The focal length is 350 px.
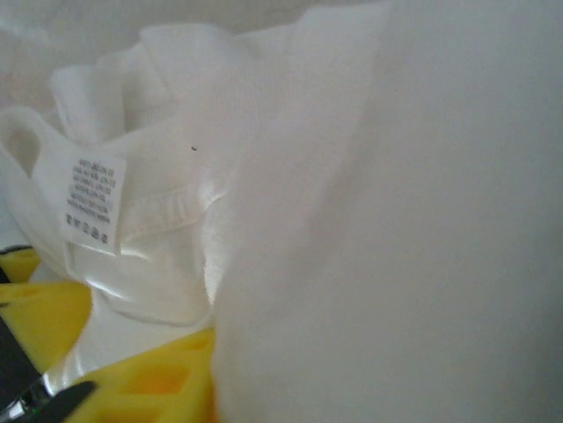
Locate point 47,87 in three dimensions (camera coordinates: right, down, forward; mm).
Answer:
(-154, -83, 229)

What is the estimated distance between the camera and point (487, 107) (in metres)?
0.07

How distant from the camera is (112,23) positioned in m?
0.16

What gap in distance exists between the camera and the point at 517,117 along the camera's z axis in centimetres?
7.1

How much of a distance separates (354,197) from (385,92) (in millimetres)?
28

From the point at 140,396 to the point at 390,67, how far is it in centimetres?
9.1

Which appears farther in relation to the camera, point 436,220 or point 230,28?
point 230,28

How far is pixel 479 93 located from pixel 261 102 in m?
0.06

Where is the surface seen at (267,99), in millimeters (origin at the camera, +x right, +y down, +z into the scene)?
(-3, -36, 111)

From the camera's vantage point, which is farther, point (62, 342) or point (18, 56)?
point (18, 56)

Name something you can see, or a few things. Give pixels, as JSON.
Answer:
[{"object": "care label", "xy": [92, 201]}]

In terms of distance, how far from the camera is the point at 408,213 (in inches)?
3.46

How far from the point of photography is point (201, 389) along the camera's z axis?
0.06 m

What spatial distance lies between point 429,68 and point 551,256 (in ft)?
0.16

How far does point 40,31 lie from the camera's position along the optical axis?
0.710ft

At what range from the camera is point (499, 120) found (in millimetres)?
74

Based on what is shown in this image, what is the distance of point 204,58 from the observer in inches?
4.91

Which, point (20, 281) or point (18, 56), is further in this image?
point (18, 56)
